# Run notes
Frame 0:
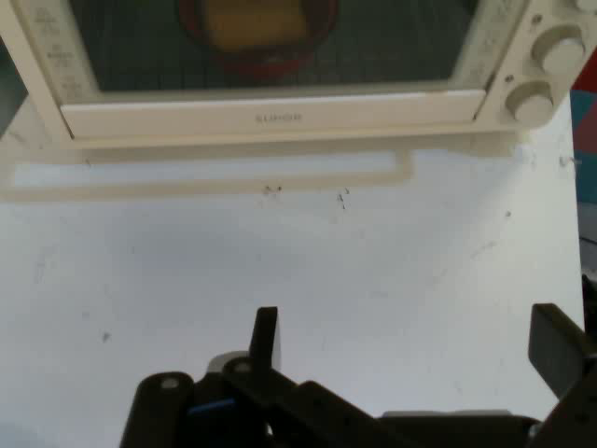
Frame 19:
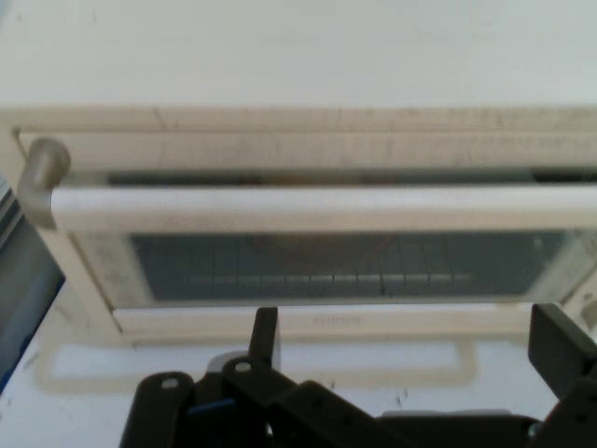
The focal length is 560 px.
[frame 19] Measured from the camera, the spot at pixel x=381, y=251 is 43.9 cm away.
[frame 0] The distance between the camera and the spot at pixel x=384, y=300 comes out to 51.0 cm.
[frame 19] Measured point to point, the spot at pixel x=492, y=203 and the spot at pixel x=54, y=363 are 43.9 cm apart.
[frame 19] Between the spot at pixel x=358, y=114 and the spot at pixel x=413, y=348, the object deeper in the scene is the spot at pixel x=413, y=348.
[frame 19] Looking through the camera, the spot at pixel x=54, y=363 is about 54.4 cm away.
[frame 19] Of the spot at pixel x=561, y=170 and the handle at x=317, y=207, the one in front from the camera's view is the handle at x=317, y=207.
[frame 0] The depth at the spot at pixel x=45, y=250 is 52.5 cm.
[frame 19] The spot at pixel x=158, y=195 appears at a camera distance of 28.7 cm.
